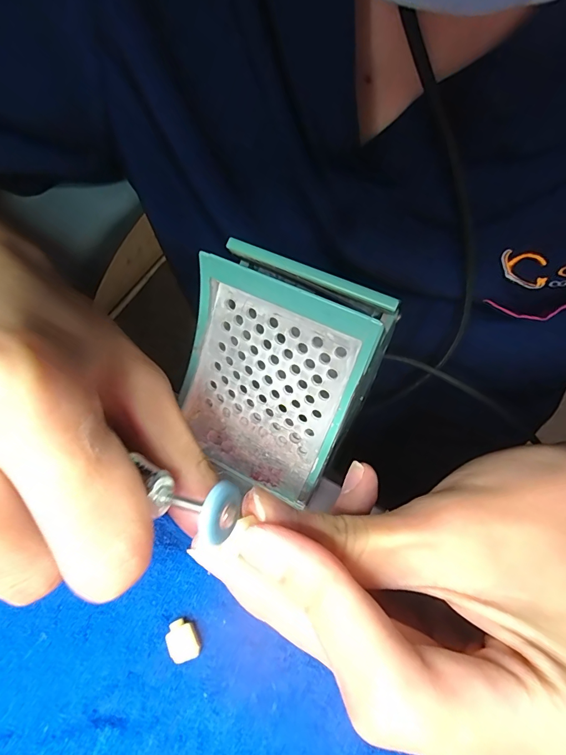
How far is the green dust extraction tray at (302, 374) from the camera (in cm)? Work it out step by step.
Opposite edges: (323, 272), (241, 490)
Actual size ≈ 9.8 cm
Size in the image = √((323 − 241)² + (490 − 272)²) = 233 px
Focal length ≈ 400 px
Depth = focal length × actual size / size in the image = 400 × 9.8 / 233 = 16.8 cm
